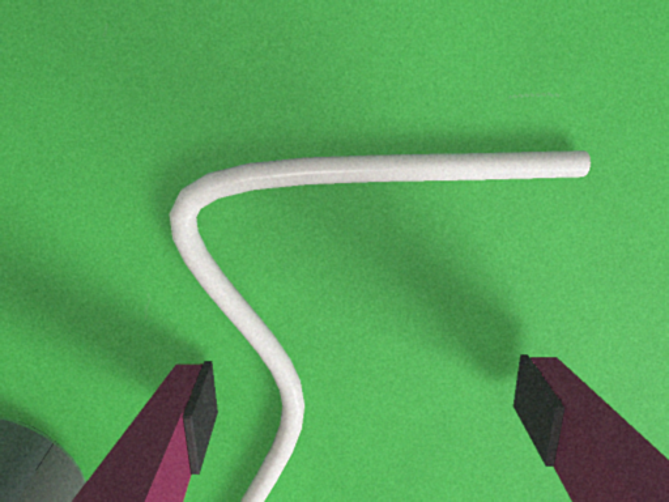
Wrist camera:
The estimated depth of the spot at pixel 395,73 from the camera is 11.0 centimeters.
The depth of the spot at pixel 220,375 is 13.5 centimeters.
In camera coordinates, the spot at pixel 400,166 has a depth of 11.1 centimeters.
The camera sees the spot at pixel 75,127 at a depth of 11.0 centimeters.
Along the camera's viewing axis, the spot at pixel 626,178 is 12.1 centimeters out.
In camera coordinates, the spot at pixel 610,233 has a depth of 12.6 centimeters.
